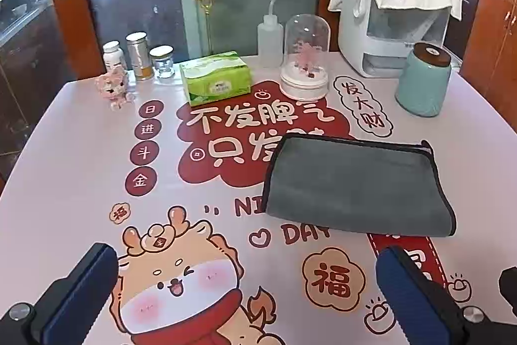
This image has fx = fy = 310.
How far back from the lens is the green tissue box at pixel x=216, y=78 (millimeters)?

around 600 mm

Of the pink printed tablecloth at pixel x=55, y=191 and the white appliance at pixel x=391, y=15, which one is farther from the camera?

the white appliance

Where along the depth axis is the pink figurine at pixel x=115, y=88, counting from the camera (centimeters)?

around 61.8 cm

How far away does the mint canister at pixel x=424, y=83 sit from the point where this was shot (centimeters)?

around 53.4 cm

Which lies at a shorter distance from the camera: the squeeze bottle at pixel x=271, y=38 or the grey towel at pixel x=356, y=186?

the grey towel

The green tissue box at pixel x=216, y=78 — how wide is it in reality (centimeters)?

around 13.8 cm

